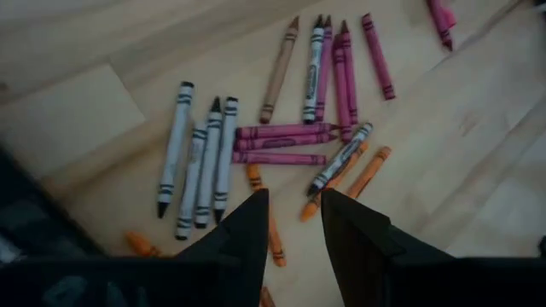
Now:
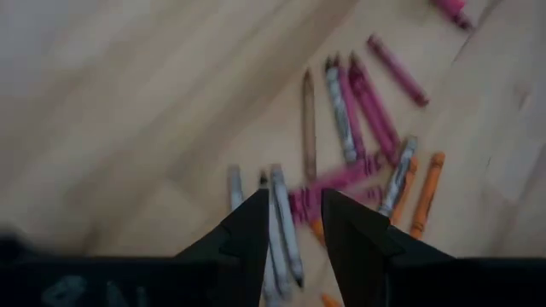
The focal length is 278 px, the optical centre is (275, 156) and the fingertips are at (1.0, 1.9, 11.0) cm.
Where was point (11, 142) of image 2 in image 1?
out of view
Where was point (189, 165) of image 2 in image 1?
[140, 61]
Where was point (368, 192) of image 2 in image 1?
[313, 158]
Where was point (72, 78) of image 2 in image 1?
out of view
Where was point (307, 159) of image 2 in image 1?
[266, 101]
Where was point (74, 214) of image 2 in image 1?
out of view
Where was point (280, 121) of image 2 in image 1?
[252, 55]
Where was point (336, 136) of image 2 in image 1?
[302, 92]
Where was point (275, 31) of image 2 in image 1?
out of view
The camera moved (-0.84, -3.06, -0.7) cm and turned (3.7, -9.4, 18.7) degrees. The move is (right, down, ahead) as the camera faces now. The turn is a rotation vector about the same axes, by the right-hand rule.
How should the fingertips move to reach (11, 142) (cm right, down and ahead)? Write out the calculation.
Same point in image 1: out of view, so can't triangulate
Depth by eye ≈ 17.5 cm
Right of the camera ≈ -16.9 cm
Down from the camera ≈ -0.9 cm
Offset = (right, down, depth) - fingertips = (-16.9, -0.9, 17.5) - (1.0, 1.9, 11.0) = (-17.9, -2.8, 6.5) cm
Is that point where the fingertips would close? no
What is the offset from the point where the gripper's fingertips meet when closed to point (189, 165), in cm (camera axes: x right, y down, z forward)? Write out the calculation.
Same point in image 1: (140, 61)
Lens distortion: small
Corrected for the turn = (140, 61) rotated by (-3.7, 9.4, -18.7) degrees = (175, 123)
Parallax in y = 123 - 165 = -42 px
Pixels from centre = 123 - 156 = -33 px
Depth = (focal length · move down - pixels from centre · move ahead) / parallax = (278 · (-3.06) - (-33) · (-0.7)) / (-42) = (-850.68 - 23.1) / (-42) = -873.78 / (-42) = 20.8 cm
Right of the camera = (x - centre x) · depth / focal length = (189 - 275) · 20.8 / 278 = -6.4 cm
Down from the camera = (y - centre y) · depth / focal length = (165 - 156) · 20.8 / 278 = 0.7 cm
Offset = (right, down, depth) - fingertips = (-6.4, 0.7, 20.8) - (1.0, 1.9, 11.0) = (-7.4, -1.2, 9.8) cm
Is that point where the fingertips would close? no
